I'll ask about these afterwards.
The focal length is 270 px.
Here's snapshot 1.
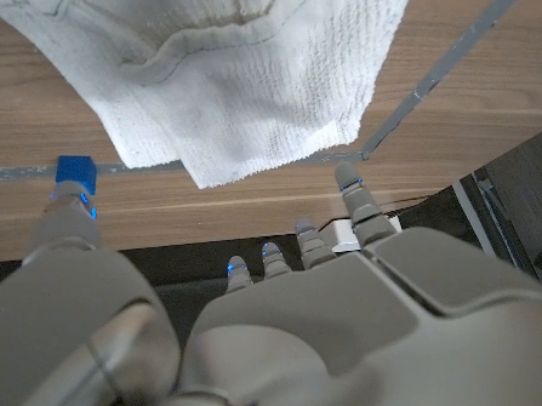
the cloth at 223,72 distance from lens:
0.19 m
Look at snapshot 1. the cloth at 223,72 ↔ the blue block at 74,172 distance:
0.16 m
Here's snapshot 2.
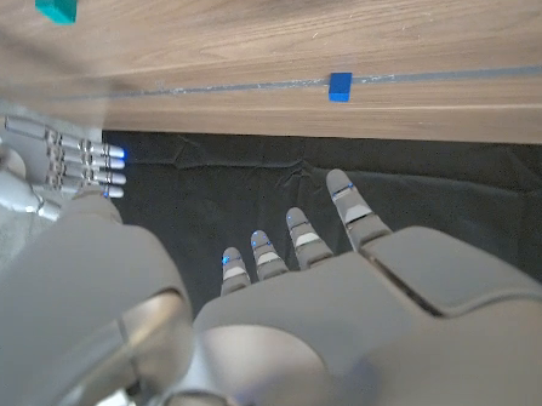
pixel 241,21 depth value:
0.29 m
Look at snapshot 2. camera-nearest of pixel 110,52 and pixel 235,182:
pixel 110,52
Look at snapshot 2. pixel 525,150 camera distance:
0.54 m
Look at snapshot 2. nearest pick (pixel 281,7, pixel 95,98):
pixel 281,7
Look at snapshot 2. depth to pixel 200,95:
0.50 m
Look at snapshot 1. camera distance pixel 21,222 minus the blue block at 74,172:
0.08 m
